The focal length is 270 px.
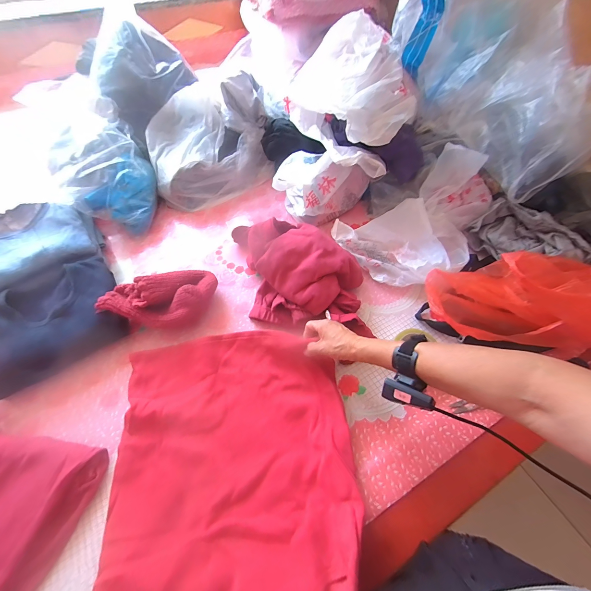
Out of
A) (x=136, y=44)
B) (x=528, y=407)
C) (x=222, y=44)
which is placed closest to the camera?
(x=528, y=407)

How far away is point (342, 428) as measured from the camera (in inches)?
19.50

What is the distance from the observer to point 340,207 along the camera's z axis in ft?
2.619

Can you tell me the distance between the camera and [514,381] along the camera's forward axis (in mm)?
284

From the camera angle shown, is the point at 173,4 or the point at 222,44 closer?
the point at 173,4

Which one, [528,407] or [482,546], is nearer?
[528,407]

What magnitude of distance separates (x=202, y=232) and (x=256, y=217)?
6.70 inches

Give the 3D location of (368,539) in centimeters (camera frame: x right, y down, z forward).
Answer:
(13.5, 45.0, 50.1)

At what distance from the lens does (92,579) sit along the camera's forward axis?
414 millimetres

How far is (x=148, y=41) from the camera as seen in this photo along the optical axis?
828 millimetres

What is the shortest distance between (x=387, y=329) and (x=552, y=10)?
0.742 metres

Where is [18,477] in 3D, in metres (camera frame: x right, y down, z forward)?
(-0.465, 0.306, 0.456)

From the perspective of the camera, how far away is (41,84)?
2.658 feet

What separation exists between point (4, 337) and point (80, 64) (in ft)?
2.724

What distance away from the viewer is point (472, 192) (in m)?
0.725

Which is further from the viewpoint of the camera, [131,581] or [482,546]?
[131,581]

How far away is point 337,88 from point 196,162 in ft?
1.384

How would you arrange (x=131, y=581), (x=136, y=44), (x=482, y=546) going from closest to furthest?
1. (x=482, y=546)
2. (x=131, y=581)
3. (x=136, y=44)

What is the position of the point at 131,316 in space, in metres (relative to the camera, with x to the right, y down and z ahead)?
(-0.352, 0.046, 0.583)

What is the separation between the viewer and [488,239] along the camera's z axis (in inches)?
28.17

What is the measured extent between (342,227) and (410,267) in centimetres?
20.0

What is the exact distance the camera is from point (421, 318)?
0.637 meters

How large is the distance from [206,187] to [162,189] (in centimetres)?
12.8
